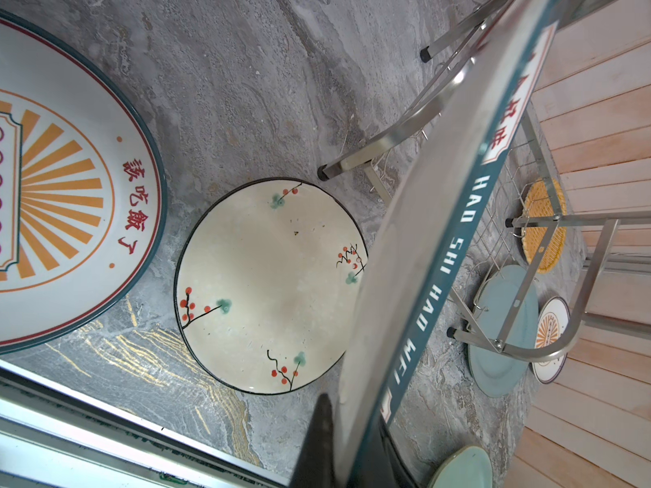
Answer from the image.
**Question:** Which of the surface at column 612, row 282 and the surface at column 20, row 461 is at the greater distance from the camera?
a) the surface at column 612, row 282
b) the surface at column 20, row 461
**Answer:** a

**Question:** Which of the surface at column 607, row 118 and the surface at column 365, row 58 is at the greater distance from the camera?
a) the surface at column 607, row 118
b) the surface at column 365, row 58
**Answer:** a

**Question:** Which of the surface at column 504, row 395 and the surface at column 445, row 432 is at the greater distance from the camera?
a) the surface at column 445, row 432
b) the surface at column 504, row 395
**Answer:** b

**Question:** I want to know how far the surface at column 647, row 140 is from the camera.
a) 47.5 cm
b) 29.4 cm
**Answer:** a

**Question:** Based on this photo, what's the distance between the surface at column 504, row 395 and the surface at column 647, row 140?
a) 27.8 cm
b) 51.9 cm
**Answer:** b

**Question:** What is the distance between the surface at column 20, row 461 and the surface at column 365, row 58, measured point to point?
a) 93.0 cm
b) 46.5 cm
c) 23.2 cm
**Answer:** b

